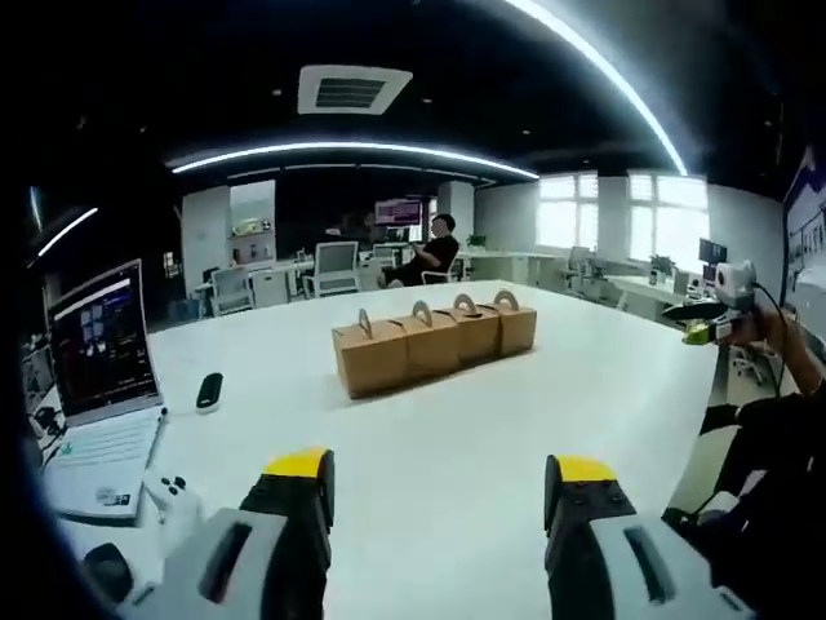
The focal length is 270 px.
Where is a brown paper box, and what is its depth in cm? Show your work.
Pixel: (371, 349)
Endpoints: (365, 313), (377, 391)
Span in pixels = sqrt((377 - 365)**2 + (391 - 313)**2) = 79 px
True span ~ 11.8 cm
Distance = focal length * true span / span in pixels = 270 * 11.8 / 79 = 40.3 cm
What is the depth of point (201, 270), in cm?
331.5
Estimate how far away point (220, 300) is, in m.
2.319
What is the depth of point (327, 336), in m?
0.633
